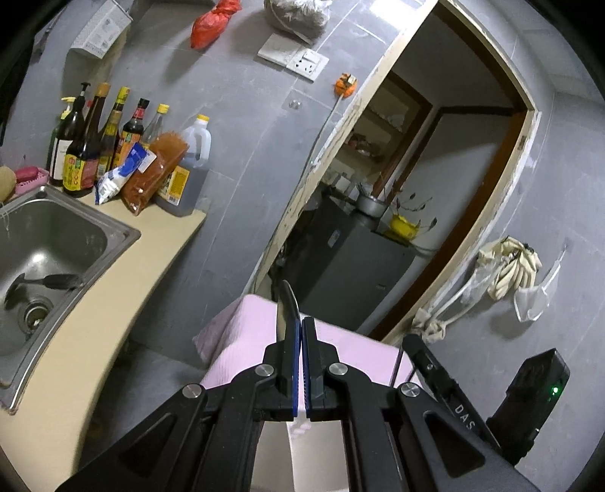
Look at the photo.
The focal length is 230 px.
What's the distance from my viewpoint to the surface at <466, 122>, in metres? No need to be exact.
1.11 m, roughly.
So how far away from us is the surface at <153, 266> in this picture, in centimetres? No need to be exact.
Maybe 35 cm.
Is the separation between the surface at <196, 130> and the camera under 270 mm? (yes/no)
no
